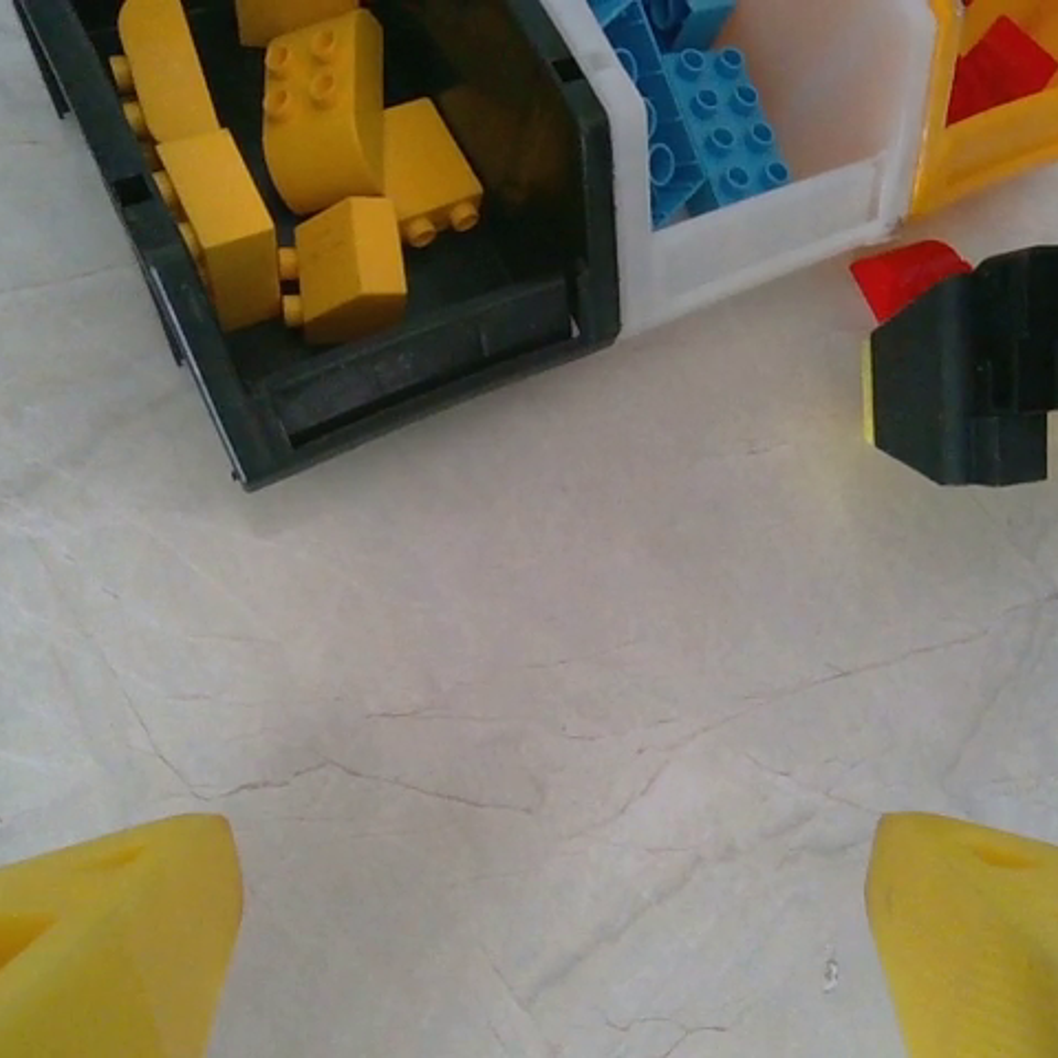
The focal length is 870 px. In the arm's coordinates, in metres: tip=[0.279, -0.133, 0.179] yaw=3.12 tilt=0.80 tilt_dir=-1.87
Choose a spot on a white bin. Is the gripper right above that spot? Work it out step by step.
White bin: pixel (840, 67)
Spot straight below the gripper: (396, 826)
Gap right in the image ≈ 0.130 m
Gap up in the image ≈ 0.241 m
Image right, in the arm's axes = (cos(yaw), sin(yaw)) = (cos(3.12), sin(3.12)) = (-1.000, 0.022)
Image up, in the arm's axes = (-sin(yaw), cos(yaw)) = (-0.022, -1.000)
Move = gap right × image right + gap up × image up = 0.130 × (-1.000, 0.022) + 0.241 × (-0.022, -1.000) = (-0.135, -0.238) m
Goal = tip + move = (0.279, -0.133) + (-0.135, -0.238) = (0.144, -0.371) m
Distance to move = √((-0.135)² + (-0.238)²) = 0.274 m
Lined up (within 0.02 m)? 0.274 ≥ 0.02, so no
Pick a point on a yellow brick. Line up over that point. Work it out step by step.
Yellow brick: pixel (322, 133)
Spot straight below the gripper: (396, 826)
Gap right in the image ≈ -0.035 m
Gap up in the image ≈ 0.197 m
Image right, in the arm's axes = (cos(yaw), sin(yaw)) = (cos(3.12), sin(3.12)) = (-1.000, 0.022)
Image up, in the arm's axes = (-sin(yaw), cos(yaw)) = (-0.022, -1.000)
Move = gap right × image right + gap up × image up = -0.035 × (-1.000, 0.022) + 0.197 × (-0.022, -1.000) = (0.031, -0.198) m
Goal = tip + move = (0.279, -0.133) + (0.031, -0.198) = (0.310, -0.331) m
Distance to move = √(0.031² + (-0.198)²) = 0.200 m
Lined up to begin with (within 0.02 m)? 0.200 ≥ 0.02, so no
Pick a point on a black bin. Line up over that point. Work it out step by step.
Black bin: pixel (512, 296)
Spot straight below the gripper: (396, 826)
Gap right in the image ≈ 0.020 m
Gap up in the image ≈ 0.140 m
Image right, in the arm's axes = (cos(yaw), sin(yaw)) = (cos(3.12), sin(3.12)) = (-1.000, 0.022)
Image up, in the arm's axes = (-sin(yaw), cos(yaw)) = (-0.022, -1.000)
Move = gap right × image right + gap up × image up = 0.020 × (-1.000, 0.022) + 0.140 × (-0.022, -1.000) = (-0.023, -0.140) m
Goal = tip + move = (0.279, -0.133) + (-0.023, -0.140) = (0.256, -0.273) m
Distance to move = √((-0.023)² + (-0.140)²) = 0.142 m
Lined up to begin with (within 0.02 m)? 0.142 ≥ 0.02, so no
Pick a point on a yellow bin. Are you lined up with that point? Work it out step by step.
Yellow bin: pixel (1037, 131)
Spot straight below the gripper: (396, 826)
Gap right in the image ≈ 0.222 m
Gap up in the image ≈ 0.247 m
Image right, in the arm's axes = (cos(yaw), sin(yaw)) = (cos(3.12), sin(3.12)) = (-1.000, 0.022)
Image up, in the arm's axes = (-sin(yaw), cos(yaw)) = (-0.022, -1.000)
Move = gap right × image right + gap up × image up = 0.222 × (-1.000, 0.022) + 0.247 × (-0.022, -1.000) = (-0.227, -0.242) m
Goal = tip + move = (0.279, -0.133) + (-0.227, -0.242) = (0.052, -0.375) m
Distance to move = √((-0.227)² + (-0.242)²) = 0.332 m
Lined up (within 0.02 m)? 0.332 ≥ 0.02, so no
